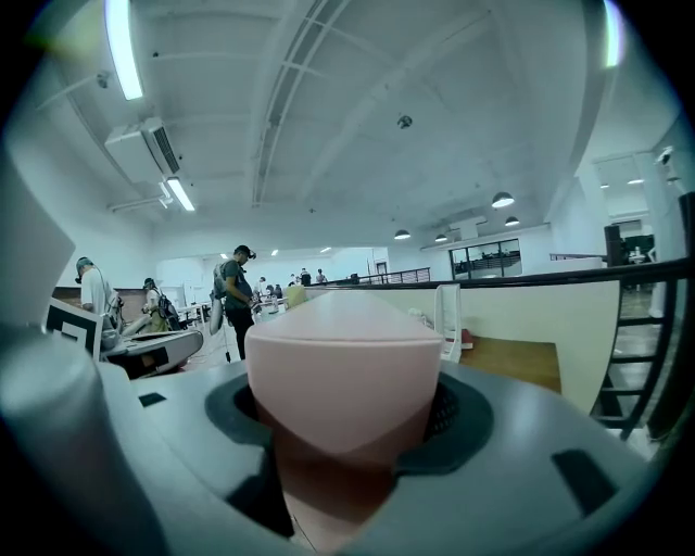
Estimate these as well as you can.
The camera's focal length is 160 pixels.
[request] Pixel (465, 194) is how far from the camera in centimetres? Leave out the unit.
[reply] 436
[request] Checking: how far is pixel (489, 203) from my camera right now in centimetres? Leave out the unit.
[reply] 461
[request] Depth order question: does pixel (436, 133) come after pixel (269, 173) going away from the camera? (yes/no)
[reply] No.
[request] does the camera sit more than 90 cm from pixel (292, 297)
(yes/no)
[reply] Yes.
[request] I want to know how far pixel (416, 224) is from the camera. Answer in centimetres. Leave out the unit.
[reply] 648
